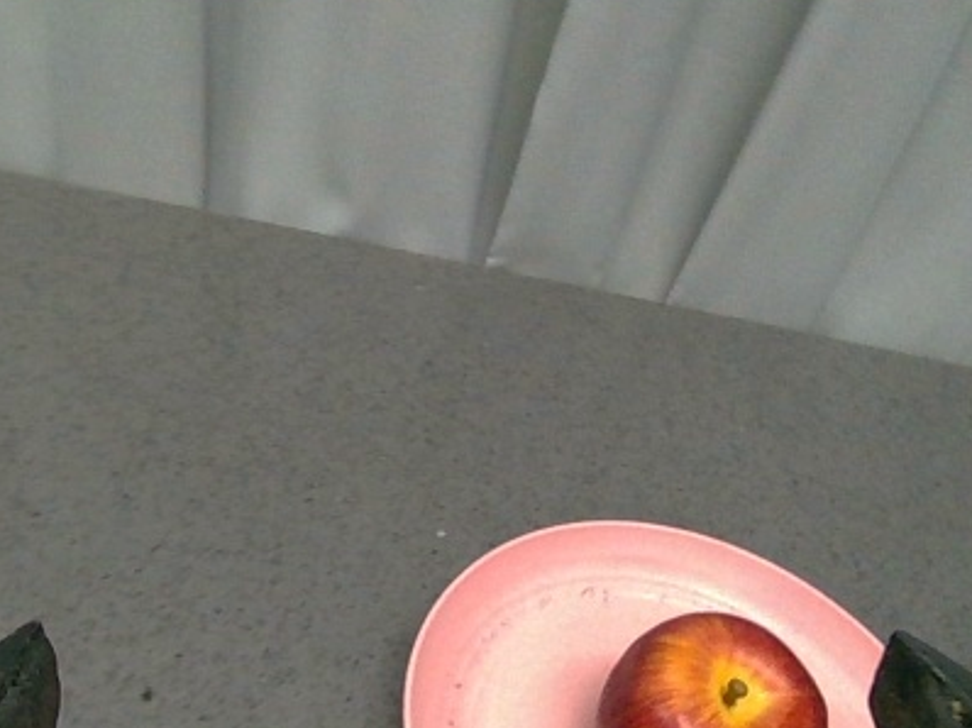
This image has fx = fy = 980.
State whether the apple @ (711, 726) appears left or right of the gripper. right
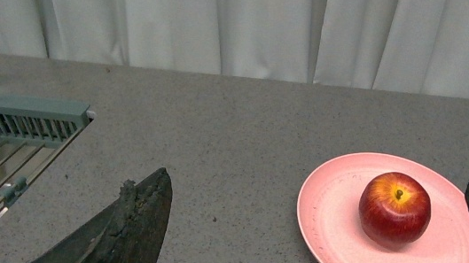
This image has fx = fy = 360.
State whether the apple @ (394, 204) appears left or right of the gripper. right
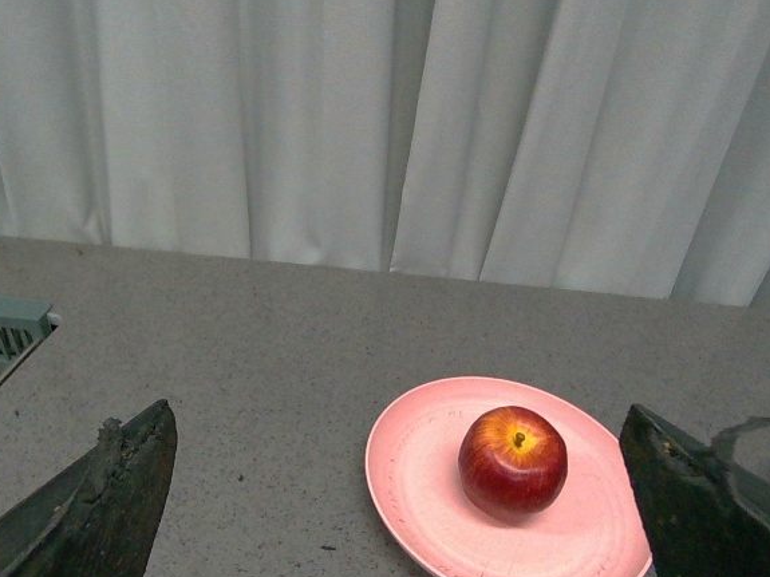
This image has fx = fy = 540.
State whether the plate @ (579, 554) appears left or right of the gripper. right
